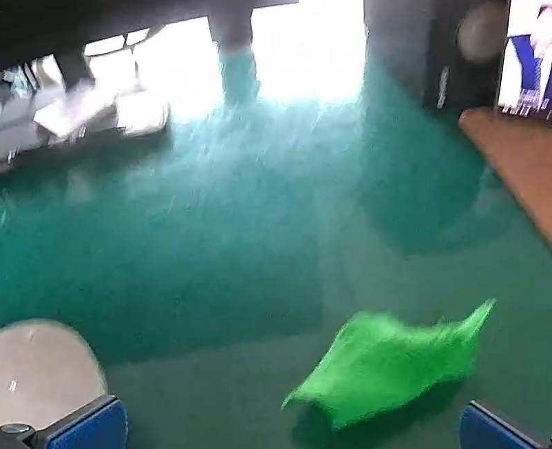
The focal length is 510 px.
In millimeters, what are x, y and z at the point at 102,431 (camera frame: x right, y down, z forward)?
(-41, 48, 108)

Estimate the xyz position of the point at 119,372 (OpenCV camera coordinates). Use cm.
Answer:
(-10.5, 9.6, 31.7)

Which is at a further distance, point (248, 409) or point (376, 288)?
point (376, 288)

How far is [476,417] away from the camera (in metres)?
0.111

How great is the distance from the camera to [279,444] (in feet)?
0.900

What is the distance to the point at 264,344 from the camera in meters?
0.325

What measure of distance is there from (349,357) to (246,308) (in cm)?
9.2

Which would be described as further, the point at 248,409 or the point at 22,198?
the point at 22,198

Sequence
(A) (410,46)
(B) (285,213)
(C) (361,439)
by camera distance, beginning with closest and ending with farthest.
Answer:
(C) (361,439) → (B) (285,213) → (A) (410,46)

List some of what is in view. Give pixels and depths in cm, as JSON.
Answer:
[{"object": "crumpled bright green cloth", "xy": [389, 361], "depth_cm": 27.3}]

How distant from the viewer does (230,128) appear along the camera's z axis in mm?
511

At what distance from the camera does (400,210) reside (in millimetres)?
404

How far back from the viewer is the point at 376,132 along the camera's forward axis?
485mm

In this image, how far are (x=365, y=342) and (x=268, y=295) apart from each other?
0.091m

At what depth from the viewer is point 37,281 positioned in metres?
0.384

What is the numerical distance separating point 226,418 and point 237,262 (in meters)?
0.126

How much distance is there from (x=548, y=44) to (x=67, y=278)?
0.478m

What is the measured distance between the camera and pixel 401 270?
1.178ft
